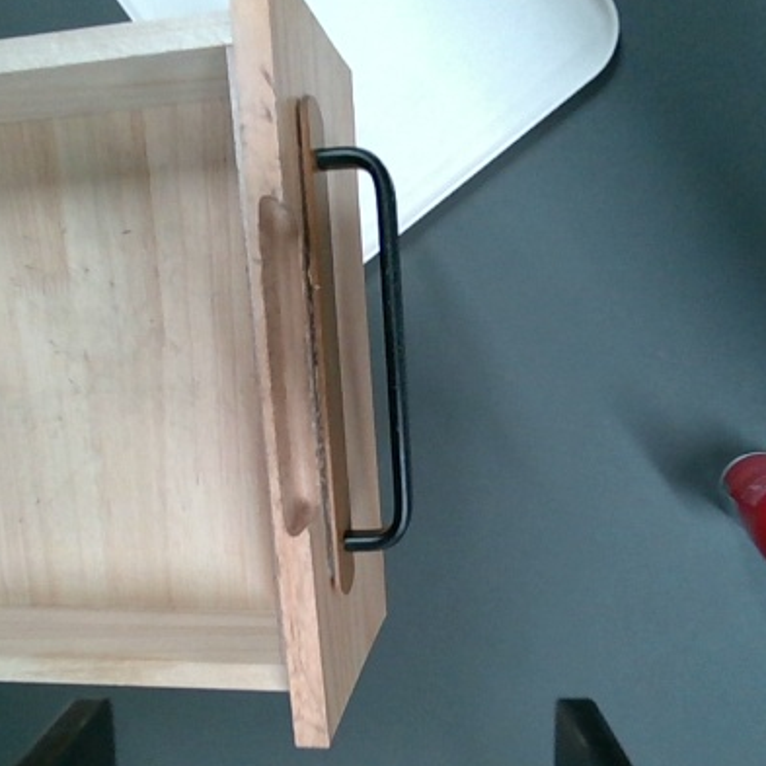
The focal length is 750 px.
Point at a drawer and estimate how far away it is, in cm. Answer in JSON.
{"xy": [63, 359], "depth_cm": 40.6}
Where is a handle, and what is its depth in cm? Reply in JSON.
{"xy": [394, 359], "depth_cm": 31.0}
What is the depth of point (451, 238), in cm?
55.1
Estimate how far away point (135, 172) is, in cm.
37.9
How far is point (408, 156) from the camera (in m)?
0.542
